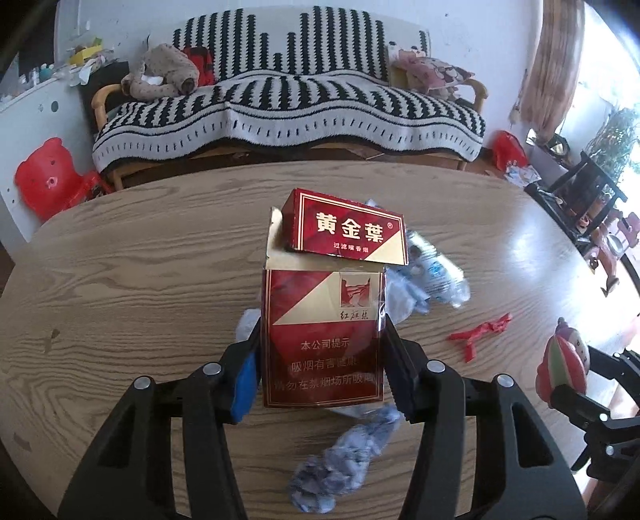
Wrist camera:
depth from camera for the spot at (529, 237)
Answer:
307 millimeters
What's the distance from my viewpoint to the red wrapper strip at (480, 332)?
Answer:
186 millimeters
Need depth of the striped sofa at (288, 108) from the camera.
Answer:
684 millimeters
